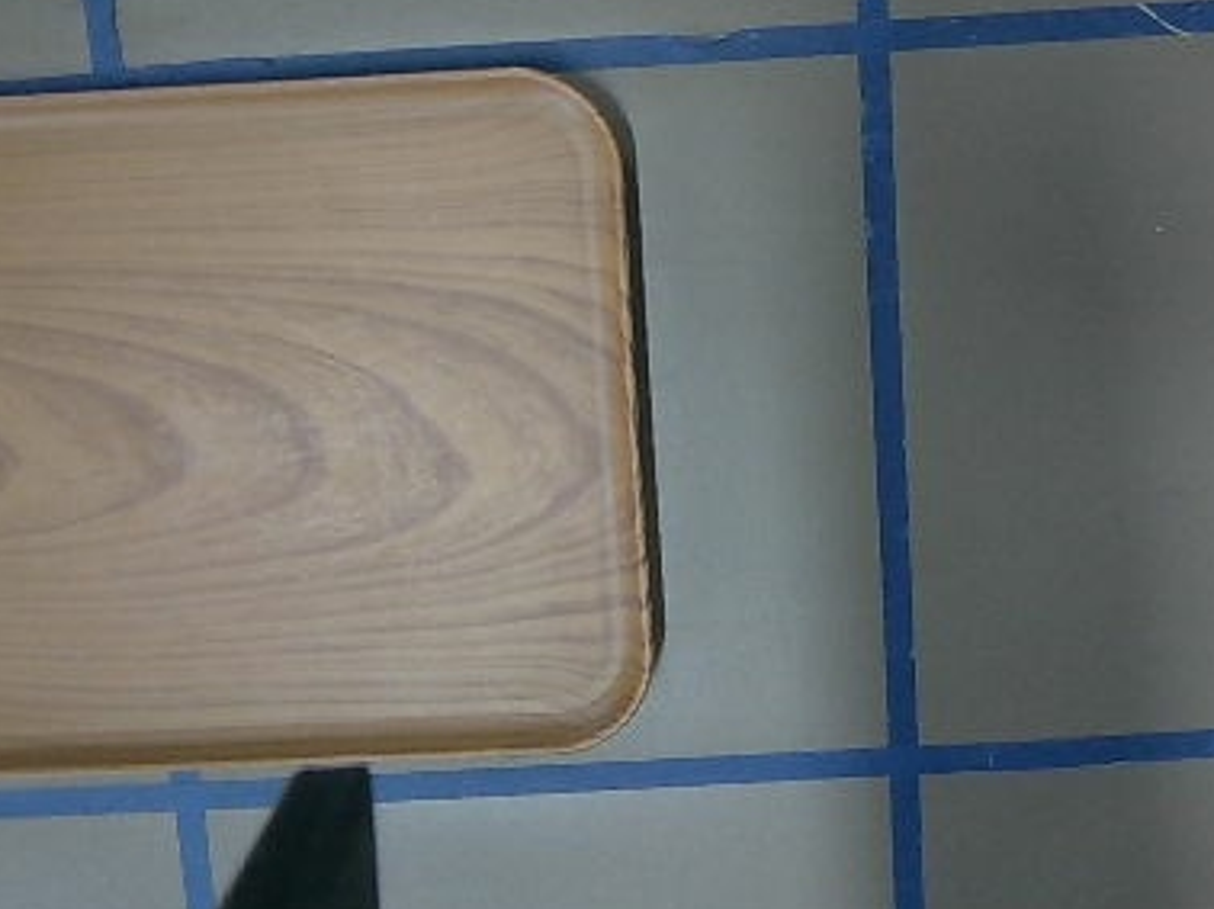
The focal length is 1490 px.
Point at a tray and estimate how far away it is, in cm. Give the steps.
Location: (139, 428)
Edge pixels: (142, 90), (176, 767)
Apparent size = √((176 - 142)² + (767 - 90)²) = 678 px
Real size ≈ 22.7 cm
Depth = focal length × real size / apparent size = 1490 × 22.7 / 678 = 49.9 cm
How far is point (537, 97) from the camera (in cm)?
47.2
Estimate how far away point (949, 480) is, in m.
0.488
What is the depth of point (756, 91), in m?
0.473
